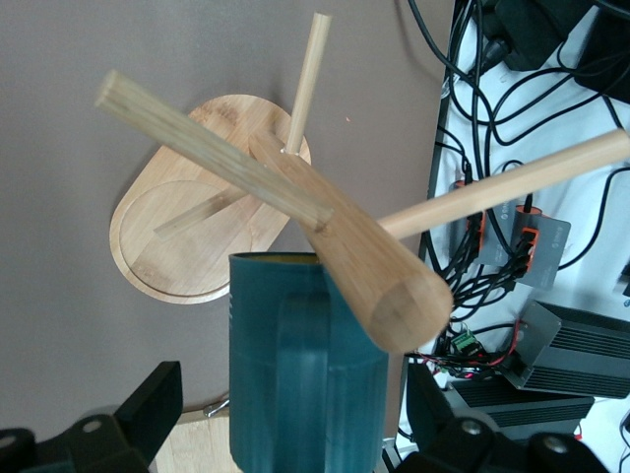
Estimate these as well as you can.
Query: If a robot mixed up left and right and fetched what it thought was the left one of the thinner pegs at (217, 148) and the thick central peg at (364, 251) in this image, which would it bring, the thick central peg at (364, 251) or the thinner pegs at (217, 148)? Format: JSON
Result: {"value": "the thick central peg"}
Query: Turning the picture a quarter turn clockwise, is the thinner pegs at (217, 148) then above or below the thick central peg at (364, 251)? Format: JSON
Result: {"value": "above"}
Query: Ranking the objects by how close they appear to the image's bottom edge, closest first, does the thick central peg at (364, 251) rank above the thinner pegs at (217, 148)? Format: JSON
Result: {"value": "yes"}
